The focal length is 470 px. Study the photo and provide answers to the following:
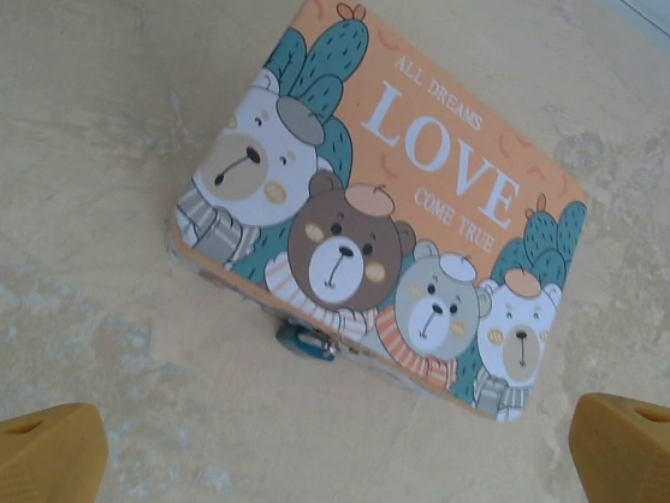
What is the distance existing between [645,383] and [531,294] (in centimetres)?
20.9

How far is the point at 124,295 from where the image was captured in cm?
21.9

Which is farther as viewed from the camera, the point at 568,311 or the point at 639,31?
the point at 639,31

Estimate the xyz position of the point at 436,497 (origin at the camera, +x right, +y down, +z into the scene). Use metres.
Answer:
(0.059, 0.142, 0.272)

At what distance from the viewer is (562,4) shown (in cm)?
36.8

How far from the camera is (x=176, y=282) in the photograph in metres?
0.229

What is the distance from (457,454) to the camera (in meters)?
0.282

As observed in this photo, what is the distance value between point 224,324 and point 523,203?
0.520ft

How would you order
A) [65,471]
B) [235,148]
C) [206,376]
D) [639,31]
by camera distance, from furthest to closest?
[639,31], [206,376], [235,148], [65,471]

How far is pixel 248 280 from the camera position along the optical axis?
16.9cm

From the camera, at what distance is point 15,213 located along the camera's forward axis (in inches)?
8.06

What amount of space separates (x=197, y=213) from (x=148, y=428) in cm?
11.5

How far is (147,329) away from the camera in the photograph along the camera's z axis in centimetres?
22.1

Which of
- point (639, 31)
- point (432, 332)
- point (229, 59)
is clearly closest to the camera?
point (432, 332)

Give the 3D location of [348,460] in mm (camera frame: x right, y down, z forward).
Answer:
(7, 112, 254)

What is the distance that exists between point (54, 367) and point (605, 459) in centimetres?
21.0

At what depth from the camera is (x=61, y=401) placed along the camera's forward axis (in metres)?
0.204

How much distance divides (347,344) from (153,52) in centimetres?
17.5

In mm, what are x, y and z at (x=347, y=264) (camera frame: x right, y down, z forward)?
(5, 5, 186)

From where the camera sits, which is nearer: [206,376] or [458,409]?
[206,376]

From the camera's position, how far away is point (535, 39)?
0.350m

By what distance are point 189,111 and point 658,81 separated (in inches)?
15.68
